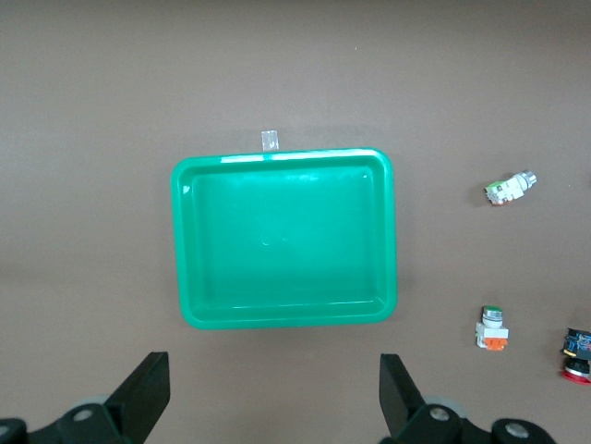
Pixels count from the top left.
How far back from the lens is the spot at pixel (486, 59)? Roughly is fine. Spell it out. Fifty-three centimetres.
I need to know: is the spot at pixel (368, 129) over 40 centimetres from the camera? Yes.
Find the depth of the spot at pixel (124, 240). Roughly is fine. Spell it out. Fifty-seven centimetres.
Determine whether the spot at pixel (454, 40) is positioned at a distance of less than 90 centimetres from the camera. Yes.
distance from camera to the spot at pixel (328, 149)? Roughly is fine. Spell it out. Fifty-five centimetres.
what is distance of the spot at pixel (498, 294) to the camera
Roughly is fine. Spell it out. Fifty-seven centimetres.
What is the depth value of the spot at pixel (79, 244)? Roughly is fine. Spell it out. Fifty-eight centimetres.
